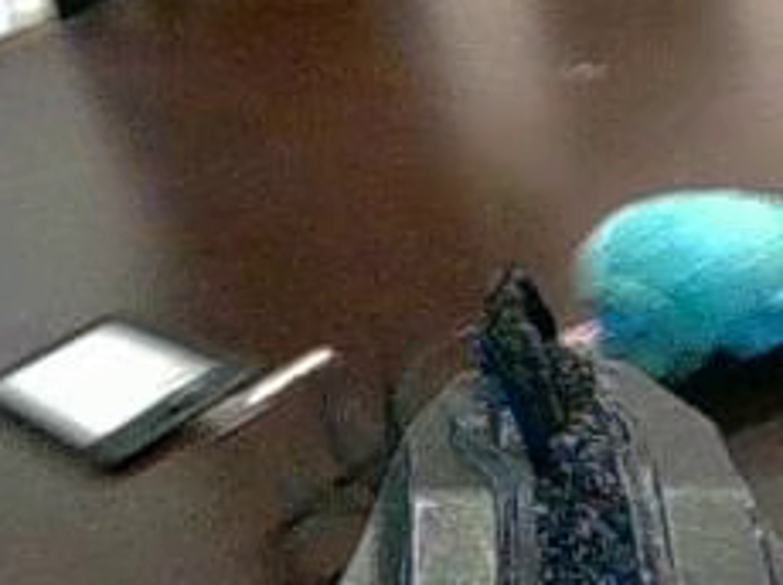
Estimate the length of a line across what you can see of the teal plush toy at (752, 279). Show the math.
Real span ≈ 5.0 cm
Opposite edges: (730, 192), (770, 347)
Span in the image = √((770 − 730)² + (347 − 192)²) = 160 px
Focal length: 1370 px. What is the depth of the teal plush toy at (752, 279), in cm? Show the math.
Distance = focal length × real span / span in the image = 1370 × 5.0 / 160 = 42.8 cm
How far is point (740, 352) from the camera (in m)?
0.41
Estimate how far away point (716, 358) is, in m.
0.42
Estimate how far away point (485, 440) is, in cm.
9.3
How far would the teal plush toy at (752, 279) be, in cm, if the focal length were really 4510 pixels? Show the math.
Distance = focal length × real span / span in the image = 4510 × 5.0 / 160 = 140.9 cm
